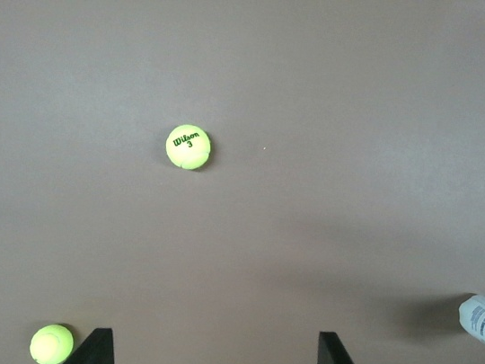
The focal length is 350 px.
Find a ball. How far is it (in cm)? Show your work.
Position in the image: (188, 146)
Opposite edges: (166, 147), (210, 147)
Span in pixels = 210 - 166 = 44 px
Real span ≈ 6.7 cm
Distance = focal length × real span / span in pixels = 350 × 6.7 / 44 = 53.3 cm
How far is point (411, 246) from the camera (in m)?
0.604
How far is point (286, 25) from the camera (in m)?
0.550
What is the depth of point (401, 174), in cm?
58.5
